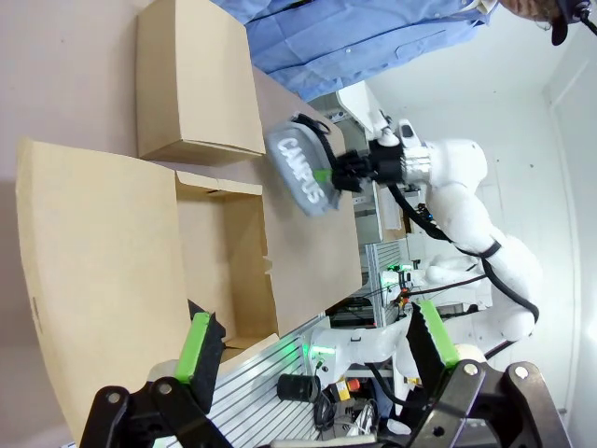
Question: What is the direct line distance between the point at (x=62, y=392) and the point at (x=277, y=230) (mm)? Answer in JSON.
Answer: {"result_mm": 573}

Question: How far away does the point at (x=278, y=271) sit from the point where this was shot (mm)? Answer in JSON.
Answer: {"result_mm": 699}

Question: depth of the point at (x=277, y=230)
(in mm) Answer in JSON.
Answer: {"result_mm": 716}

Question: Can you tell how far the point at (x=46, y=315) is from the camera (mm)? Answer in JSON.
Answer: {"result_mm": 171}

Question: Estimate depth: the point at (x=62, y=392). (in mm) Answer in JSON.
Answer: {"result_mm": 163}

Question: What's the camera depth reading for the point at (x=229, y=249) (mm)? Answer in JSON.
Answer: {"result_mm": 551}

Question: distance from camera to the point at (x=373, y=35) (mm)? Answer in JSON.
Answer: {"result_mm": 699}

